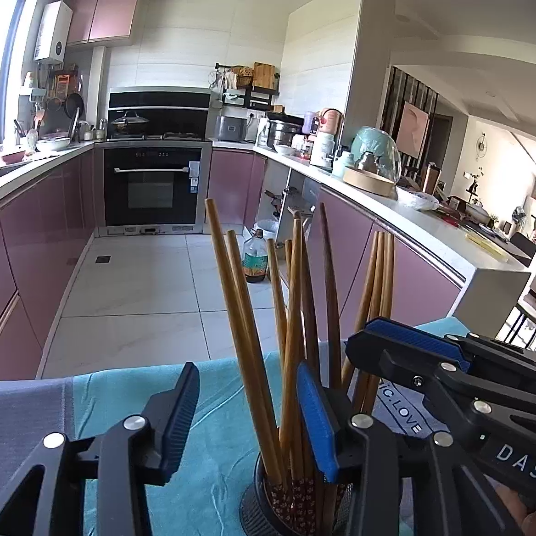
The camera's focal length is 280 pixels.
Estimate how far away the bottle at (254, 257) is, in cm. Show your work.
Actual span ≈ 30.1 cm
Edge pixels: (254, 235), (254, 282)
Span in the image = 282 - 235 = 47 px
Distance = focal length × actual span / span in the image = 280 × 30.1 / 47 = 179.3 cm
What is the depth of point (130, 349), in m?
1.198
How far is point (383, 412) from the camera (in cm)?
26.7
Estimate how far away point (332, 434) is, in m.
0.073
